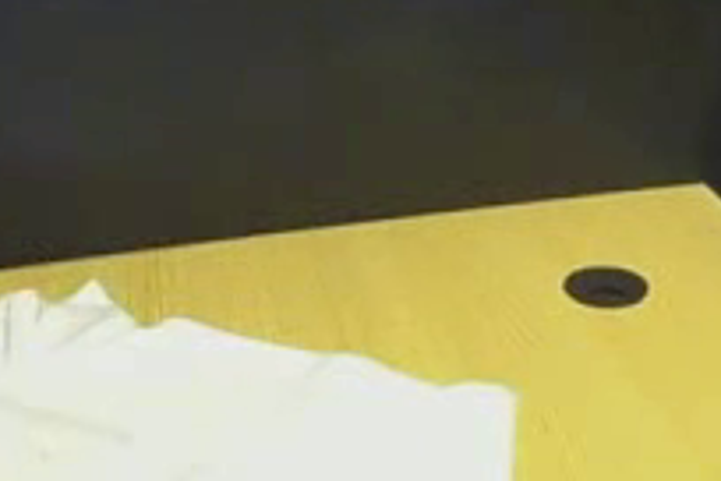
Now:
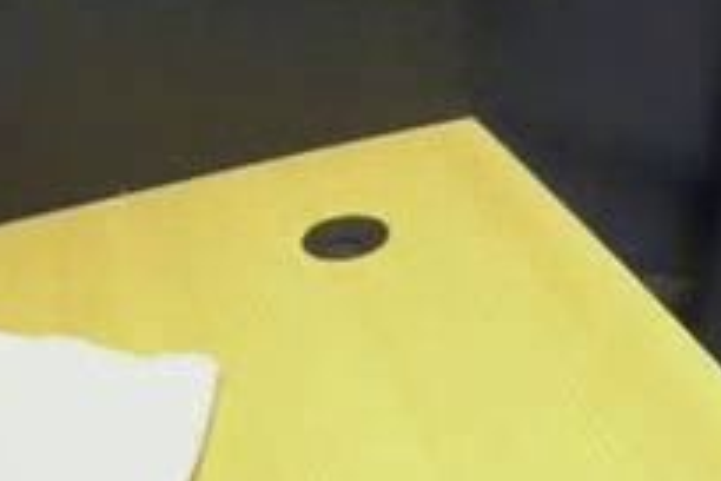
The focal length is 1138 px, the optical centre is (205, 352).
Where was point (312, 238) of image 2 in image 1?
[573, 284]
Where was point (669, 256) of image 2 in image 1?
out of view
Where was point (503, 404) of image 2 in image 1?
out of view
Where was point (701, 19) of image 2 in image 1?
out of view
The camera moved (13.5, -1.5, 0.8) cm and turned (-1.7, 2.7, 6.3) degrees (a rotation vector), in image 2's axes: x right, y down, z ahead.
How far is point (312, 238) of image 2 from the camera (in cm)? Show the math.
In image 1: (573, 284)
Lens distortion: too large to triangulate
Depth by eye ≈ 71.8 cm
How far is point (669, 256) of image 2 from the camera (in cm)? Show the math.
In image 1: out of view, so can't triangulate
Depth by eye ≈ 85.0 cm
